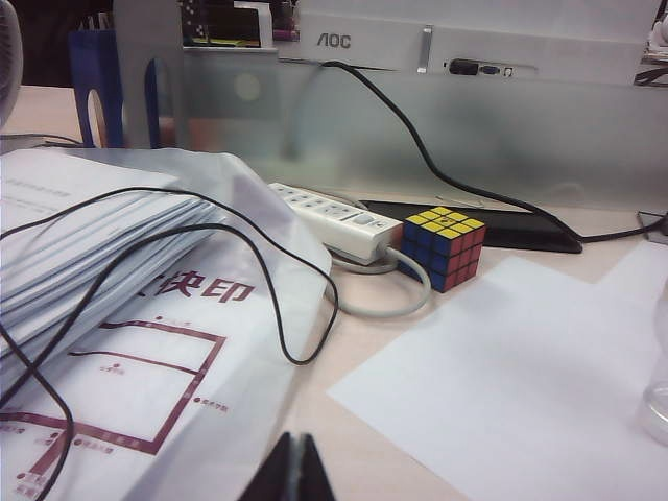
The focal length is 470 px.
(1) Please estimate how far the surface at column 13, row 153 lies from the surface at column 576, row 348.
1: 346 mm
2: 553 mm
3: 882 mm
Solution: 2
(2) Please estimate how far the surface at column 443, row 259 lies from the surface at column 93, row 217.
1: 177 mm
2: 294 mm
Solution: 2
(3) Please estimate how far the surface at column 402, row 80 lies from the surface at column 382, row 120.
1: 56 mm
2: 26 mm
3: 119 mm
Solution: 1
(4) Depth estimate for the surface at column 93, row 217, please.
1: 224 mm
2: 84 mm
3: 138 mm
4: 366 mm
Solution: 4
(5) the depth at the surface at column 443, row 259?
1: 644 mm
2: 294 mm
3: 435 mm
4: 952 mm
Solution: 3
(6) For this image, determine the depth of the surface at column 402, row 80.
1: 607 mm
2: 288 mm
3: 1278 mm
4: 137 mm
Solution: 1
